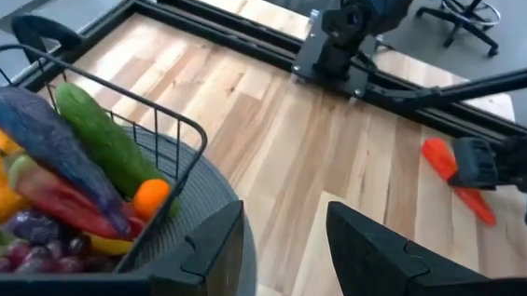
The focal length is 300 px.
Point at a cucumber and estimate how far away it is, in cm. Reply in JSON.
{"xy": [107, 142], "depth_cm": 28.3}
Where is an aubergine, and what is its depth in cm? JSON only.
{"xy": [42, 138], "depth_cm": 24.6}
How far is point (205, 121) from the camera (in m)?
0.436
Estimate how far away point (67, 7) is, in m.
1.746
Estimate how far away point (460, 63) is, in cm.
214.6
